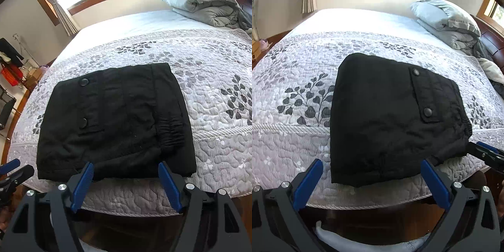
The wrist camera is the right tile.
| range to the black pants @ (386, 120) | 17.2 cm. |
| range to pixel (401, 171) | 15.2 cm. |
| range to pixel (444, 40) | 74.9 cm. |
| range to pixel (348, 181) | 14.7 cm. |
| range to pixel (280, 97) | 22.5 cm. |
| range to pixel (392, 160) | 15.2 cm. |
